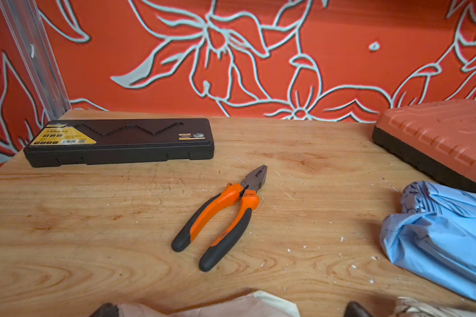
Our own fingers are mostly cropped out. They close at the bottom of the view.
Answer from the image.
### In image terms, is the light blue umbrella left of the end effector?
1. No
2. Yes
1.

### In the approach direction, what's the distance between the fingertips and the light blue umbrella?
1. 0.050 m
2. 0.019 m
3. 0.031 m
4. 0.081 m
4.

